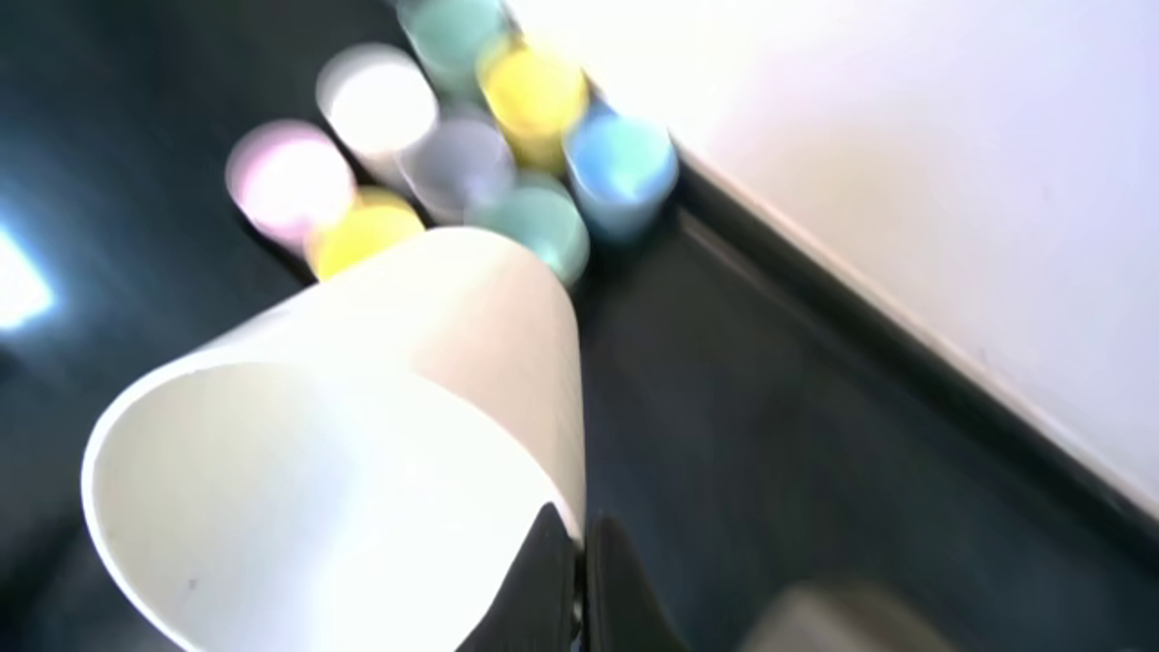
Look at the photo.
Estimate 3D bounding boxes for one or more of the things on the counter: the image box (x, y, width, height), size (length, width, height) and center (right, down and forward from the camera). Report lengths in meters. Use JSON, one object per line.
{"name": "pink cup", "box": [226, 120, 129, 135], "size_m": [0.171, 0.075, 0.091], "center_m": [-0.229, -0.118, 0.452]}

